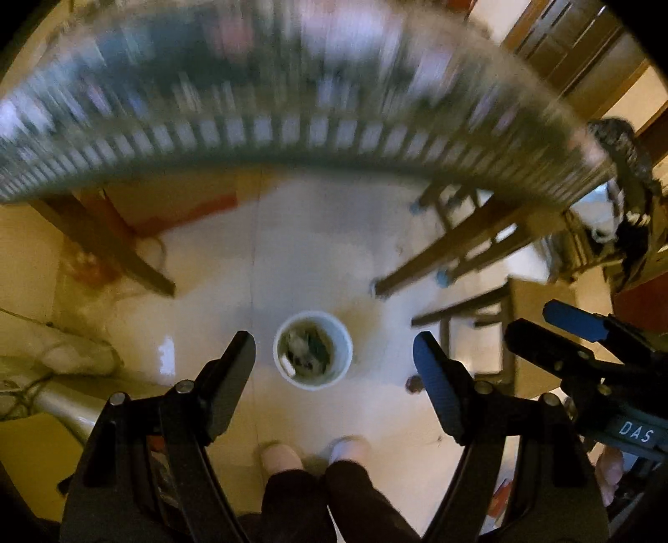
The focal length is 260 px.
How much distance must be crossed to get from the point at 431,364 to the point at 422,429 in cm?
84.4

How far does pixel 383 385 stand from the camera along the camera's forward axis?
0.74 m

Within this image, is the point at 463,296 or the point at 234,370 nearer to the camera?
the point at 234,370

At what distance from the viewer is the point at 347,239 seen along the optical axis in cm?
86.9

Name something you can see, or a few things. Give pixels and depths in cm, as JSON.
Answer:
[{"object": "white round bin", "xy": [313, 350], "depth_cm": 66.2}, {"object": "striped cloth", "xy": [292, 138], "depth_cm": 15.0}]

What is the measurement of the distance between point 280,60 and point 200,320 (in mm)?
731

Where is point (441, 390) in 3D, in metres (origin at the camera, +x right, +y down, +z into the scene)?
(0.038, 0.044, 0.079)

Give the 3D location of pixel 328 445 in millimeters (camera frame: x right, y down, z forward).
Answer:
(-18, 529, 638)

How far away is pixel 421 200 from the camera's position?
0.91m

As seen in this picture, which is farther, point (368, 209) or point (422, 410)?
point (368, 209)

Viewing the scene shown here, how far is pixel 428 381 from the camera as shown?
0.303 ft

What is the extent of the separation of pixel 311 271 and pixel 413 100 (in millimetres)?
698

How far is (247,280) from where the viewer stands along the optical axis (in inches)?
29.37

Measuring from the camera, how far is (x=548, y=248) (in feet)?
3.72

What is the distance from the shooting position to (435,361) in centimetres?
8.8

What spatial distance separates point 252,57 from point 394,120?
94 millimetres

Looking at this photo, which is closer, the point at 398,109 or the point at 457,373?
the point at 457,373

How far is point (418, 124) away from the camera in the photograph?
141 millimetres
